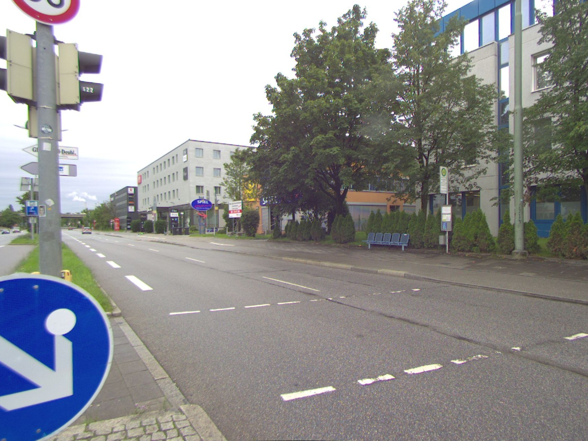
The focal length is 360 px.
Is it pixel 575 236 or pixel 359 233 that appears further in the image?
pixel 359 233

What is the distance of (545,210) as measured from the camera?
66.4ft

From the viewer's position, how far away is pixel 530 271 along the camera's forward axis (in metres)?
10.2

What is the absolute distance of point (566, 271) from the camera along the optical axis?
978cm

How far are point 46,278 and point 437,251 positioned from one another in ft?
48.0

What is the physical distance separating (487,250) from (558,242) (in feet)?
7.95

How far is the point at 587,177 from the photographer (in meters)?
12.0

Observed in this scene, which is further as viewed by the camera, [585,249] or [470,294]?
[585,249]

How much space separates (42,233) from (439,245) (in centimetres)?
1513

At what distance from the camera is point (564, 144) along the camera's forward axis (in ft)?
38.2

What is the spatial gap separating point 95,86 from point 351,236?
19.8 m

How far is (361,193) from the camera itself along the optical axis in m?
40.6

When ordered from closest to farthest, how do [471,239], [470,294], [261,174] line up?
[470,294]
[471,239]
[261,174]

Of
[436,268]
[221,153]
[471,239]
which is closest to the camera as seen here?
[436,268]

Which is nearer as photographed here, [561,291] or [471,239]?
[561,291]

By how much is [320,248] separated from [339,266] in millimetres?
5577

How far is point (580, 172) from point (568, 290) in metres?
6.69

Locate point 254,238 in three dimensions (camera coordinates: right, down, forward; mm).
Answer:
(-3063, 1350, 28489)

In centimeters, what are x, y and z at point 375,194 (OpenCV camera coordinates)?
(939, -292, 4171)

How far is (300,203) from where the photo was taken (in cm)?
2730

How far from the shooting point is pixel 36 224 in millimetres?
3395

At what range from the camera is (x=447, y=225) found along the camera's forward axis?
49.9 ft

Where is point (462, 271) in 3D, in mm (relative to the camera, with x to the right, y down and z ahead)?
(4975, 1444, 10567)
